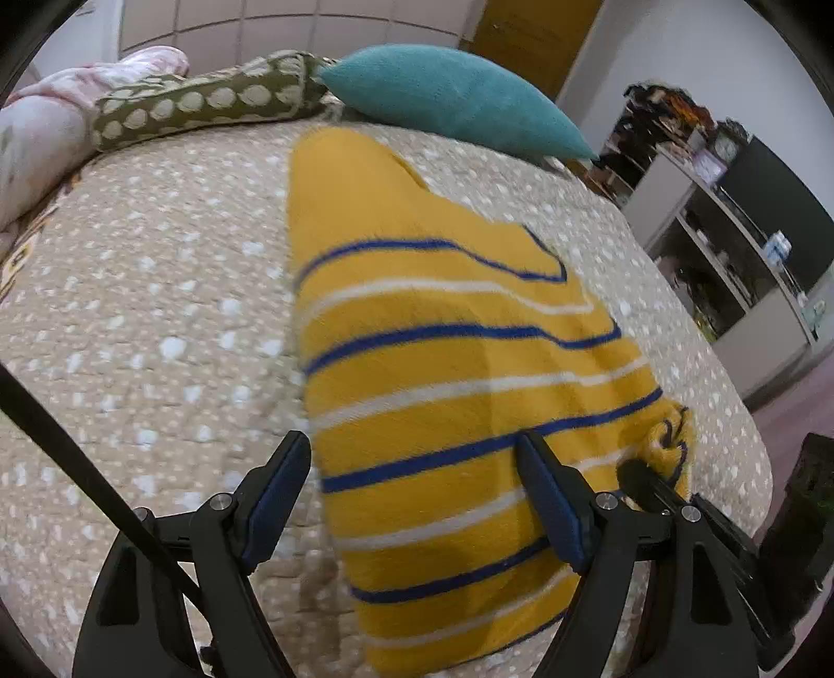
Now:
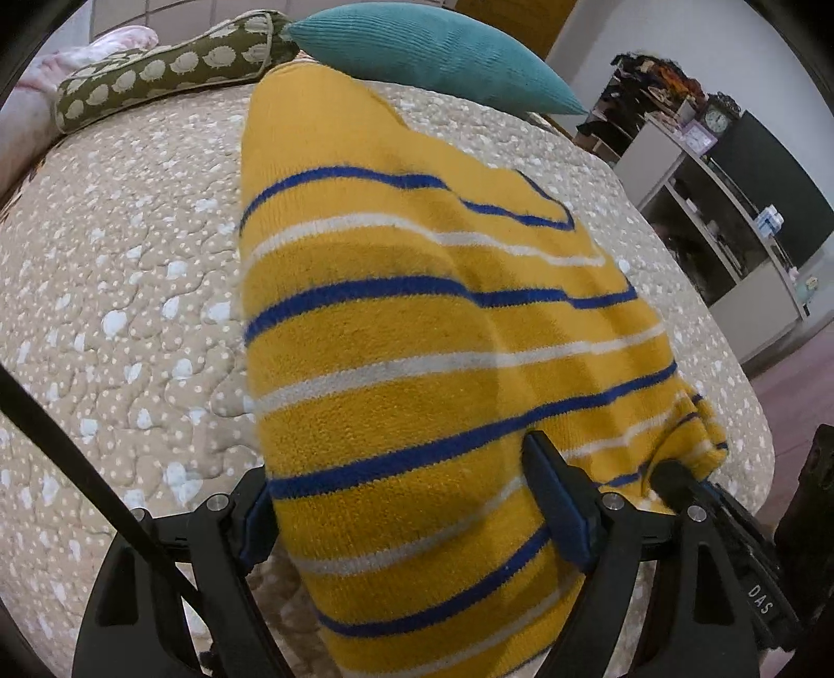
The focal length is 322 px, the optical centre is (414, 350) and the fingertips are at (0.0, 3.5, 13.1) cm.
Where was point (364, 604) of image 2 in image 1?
[386, 574]
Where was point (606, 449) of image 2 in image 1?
[592, 466]
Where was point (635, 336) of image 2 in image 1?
[618, 370]
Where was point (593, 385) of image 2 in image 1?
[580, 411]
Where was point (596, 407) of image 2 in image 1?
[583, 428]
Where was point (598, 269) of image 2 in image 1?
[586, 315]
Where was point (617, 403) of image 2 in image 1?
[603, 427]
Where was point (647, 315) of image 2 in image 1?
[629, 352]
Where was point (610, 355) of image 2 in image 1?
[596, 387]
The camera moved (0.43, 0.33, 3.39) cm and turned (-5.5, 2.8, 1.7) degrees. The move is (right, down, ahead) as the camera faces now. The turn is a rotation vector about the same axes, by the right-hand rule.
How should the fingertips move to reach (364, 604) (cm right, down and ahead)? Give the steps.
Same point in image 1: (386, 574)
Lens distortion: too large to triangulate
Depth ≈ 5.8 cm
Right of the camera ≈ -1.2 cm
Down from the camera ≈ 6.0 cm
From the fingertips = (right, down, depth) - fingertips = (-1.2, 6.0, 5.8) - (0.0, 3.5, 13.1) = (-1.2, 2.5, -7.3) cm
Between the fingers? no
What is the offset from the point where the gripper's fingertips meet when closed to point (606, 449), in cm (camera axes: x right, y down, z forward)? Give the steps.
Same point in image 1: (592, 466)
Lens distortion: noticeable, but triangulation still works here
Corrected for the turn = (592, 466) rotated by (5.5, -2.8, -1.7) degrees = (570, 425)
Shift in x = 570 - 606 = -36 px
Pixels from centre = 570 - 414 = 156 px
Depth = (focal length * move right - pixels from centre * move ahead) / shift = (322 * 0.43 - 156 * 3.39) / (-36) = (138.46 - 528.84) / (-36) = -390.38 / (-36) = 10.8 cm
Right of the camera ≈ 7.7 cm
Down from the camera ≈ 4.0 cm
From the fingertips = (right, down, depth) - fingertips = (7.7, 4.0, 10.8) - (0.0, 3.5, 13.1) = (7.7, 0.5, -2.3) cm
Between the fingers? no
